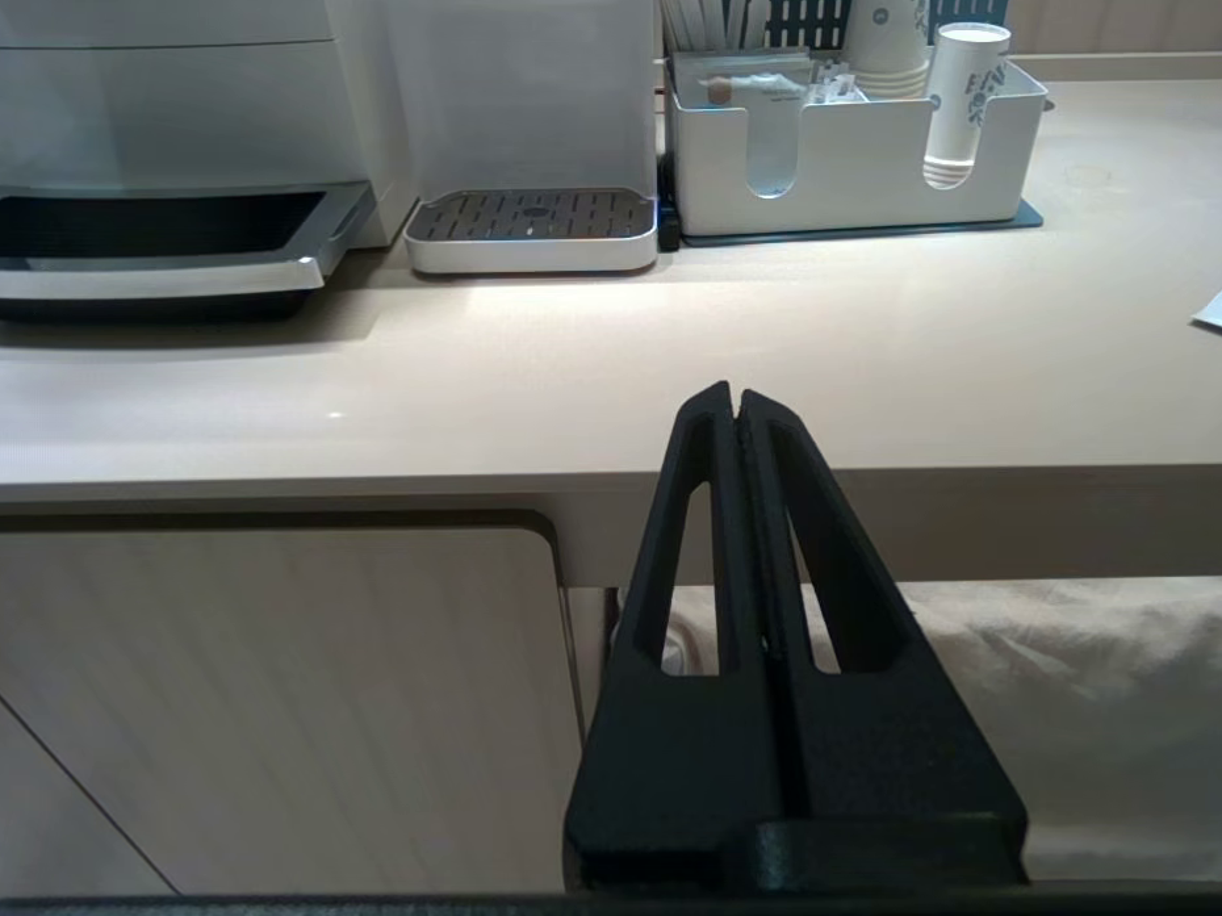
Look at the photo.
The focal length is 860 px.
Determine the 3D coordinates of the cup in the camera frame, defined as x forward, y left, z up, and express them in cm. 61.9, -22.5, 29.9
